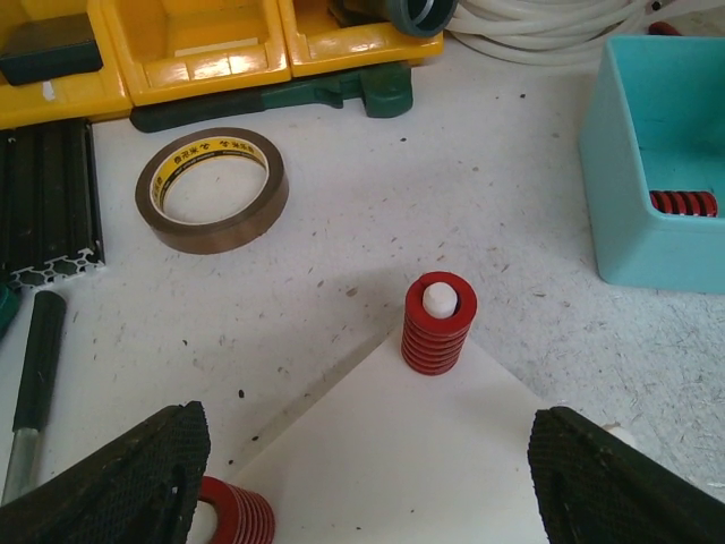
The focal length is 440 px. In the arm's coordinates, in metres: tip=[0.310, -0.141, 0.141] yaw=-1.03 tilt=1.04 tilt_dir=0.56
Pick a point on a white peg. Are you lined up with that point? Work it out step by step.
White peg: pixel (440, 298)
Spot straight below the gripper: (386, 505)
Offset right in the picture ≈ 0.025 m
Offset up in the picture ≈ 0.068 m
Picture right, in the arm's axes = (cos(yaw), sin(yaw)) = (cos(-1.03), sin(-1.03)) = (0.515, -0.857)
Picture up, in the arm's axes = (-sin(yaw), cos(yaw)) = (0.857, 0.515)
Move = offset right × picture right + offset up × picture up = 0.025 × (0.515, -0.857) + 0.068 × (0.857, 0.515) = (0.071, 0.014) m
New position = tip + move = (0.310, -0.141) + (0.071, 0.014) = (0.381, -0.127) m
Length of the move = √(0.071² + 0.014²) = 0.072 m
Lined up (within 0.02 m)? 0.072 ≥ 0.02, so no
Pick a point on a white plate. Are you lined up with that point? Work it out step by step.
White plate: pixel (397, 452)
Spot straight below the gripper: (386, 505)
Offset right in the picture ≈ 0.006 m
Offset up in the picture ≈ 0.023 m
Picture right, in the arm's axes = (cos(yaw), sin(yaw)) = (cos(-1.03), sin(-1.03)) = (0.515, -0.857)
Picture up, in the arm's axes = (-sin(yaw), cos(yaw)) = (0.857, 0.515)
Move = offset right × picture right + offset up × picture up = 0.006 × (0.515, -0.857) + 0.023 × (0.857, 0.515) = (0.023, 0.007) m
New position = tip + move = (0.310, -0.141) + (0.023, 0.007) = (0.333, -0.134) m
Length of the move = √(0.023² + 0.007²) = 0.024 m
Lined up (within 0.02 m)? 0.024 ≥ 0.02, so no
